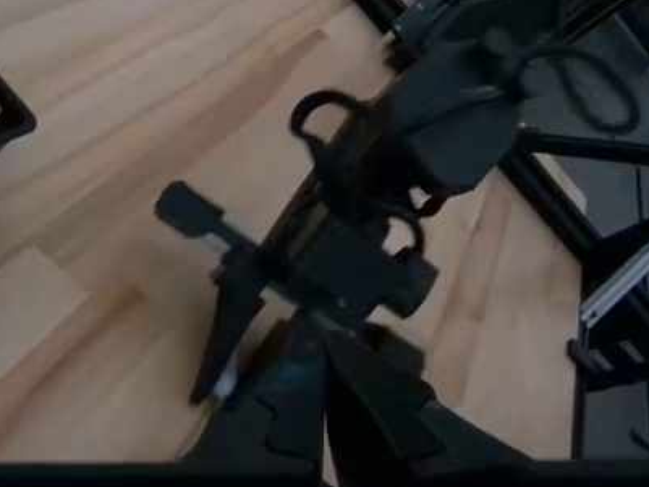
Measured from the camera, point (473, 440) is 6.3 centimeters away.
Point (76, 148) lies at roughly 32.3 centimeters from the camera.
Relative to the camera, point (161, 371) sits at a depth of 29.3 centimeters.
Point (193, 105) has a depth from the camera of 40.8 centimeters.
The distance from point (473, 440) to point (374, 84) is 59.0 centimeters.
